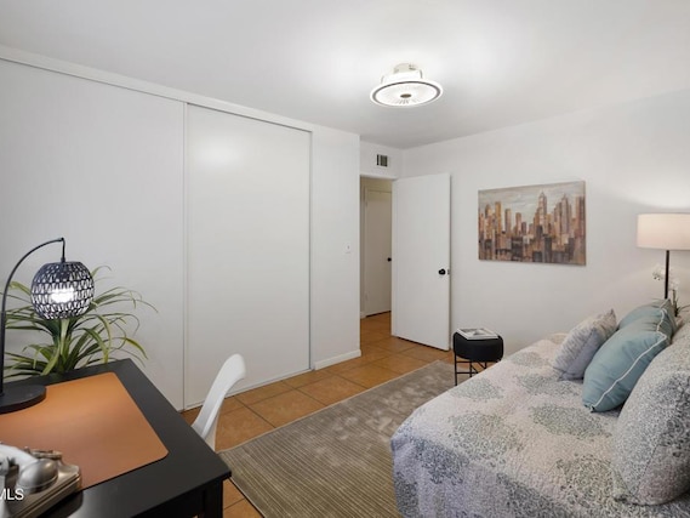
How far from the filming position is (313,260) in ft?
12.0

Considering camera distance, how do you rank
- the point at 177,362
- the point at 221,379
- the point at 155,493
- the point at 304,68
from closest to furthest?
the point at 155,493 → the point at 221,379 → the point at 304,68 → the point at 177,362

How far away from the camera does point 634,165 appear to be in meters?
2.87

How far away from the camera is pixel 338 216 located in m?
3.86

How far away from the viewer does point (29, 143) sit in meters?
2.31

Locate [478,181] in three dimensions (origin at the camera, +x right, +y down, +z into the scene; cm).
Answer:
(152, -88, 394)

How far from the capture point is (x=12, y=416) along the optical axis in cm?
129

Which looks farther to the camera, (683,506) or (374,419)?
(374,419)

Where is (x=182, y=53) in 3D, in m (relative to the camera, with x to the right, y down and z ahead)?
(-1.02, -1.29, 2.26)

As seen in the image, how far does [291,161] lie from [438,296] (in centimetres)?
229

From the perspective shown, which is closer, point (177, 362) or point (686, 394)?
point (686, 394)

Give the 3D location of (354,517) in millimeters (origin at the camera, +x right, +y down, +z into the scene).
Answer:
(50, 1270, 1737)

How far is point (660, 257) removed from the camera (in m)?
2.78

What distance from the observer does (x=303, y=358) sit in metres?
3.67

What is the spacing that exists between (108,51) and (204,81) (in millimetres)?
584

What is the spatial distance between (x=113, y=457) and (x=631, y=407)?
167 cm

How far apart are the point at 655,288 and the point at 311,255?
3.04 m

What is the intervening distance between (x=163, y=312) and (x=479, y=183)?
3.39 meters

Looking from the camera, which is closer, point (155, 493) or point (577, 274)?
point (155, 493)

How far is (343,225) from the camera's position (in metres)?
3.90

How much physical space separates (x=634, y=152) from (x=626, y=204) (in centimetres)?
43

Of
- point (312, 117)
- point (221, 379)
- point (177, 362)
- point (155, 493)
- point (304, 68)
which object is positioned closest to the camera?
point (155, 493)

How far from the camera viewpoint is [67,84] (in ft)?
7.92
